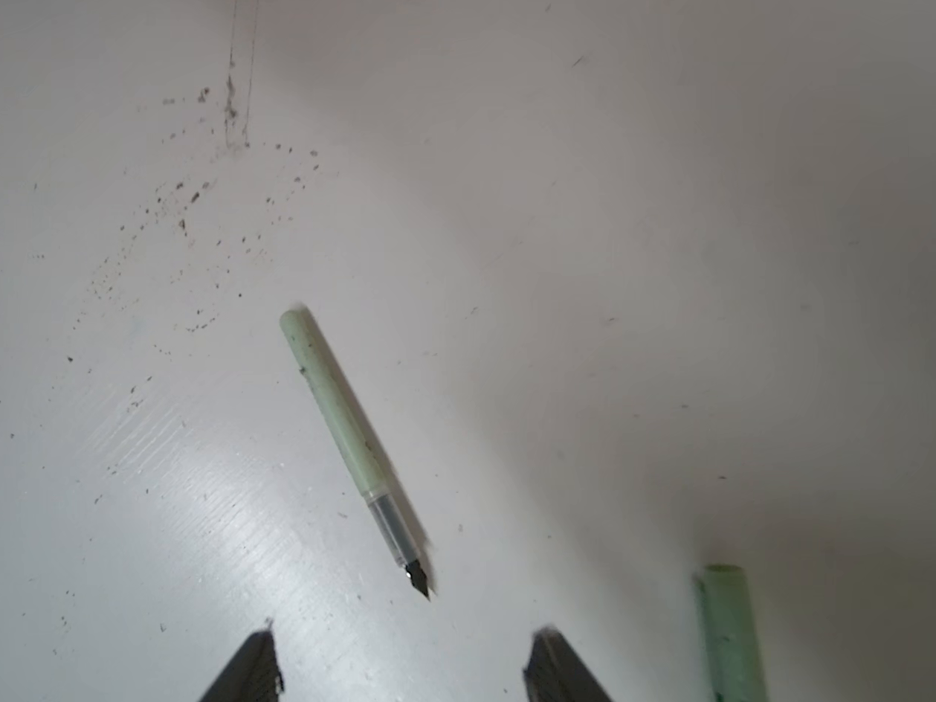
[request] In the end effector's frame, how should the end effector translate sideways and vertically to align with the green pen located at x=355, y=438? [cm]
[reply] left: 1.7cm; down: 2.7cm
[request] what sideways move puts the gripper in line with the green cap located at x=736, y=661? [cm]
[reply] right: 11.3cm
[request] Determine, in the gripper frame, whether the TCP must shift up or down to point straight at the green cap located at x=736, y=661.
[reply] down
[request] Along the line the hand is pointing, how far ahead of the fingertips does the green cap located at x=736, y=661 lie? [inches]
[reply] 1.9in
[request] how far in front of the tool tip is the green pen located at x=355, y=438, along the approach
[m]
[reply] 0.113m
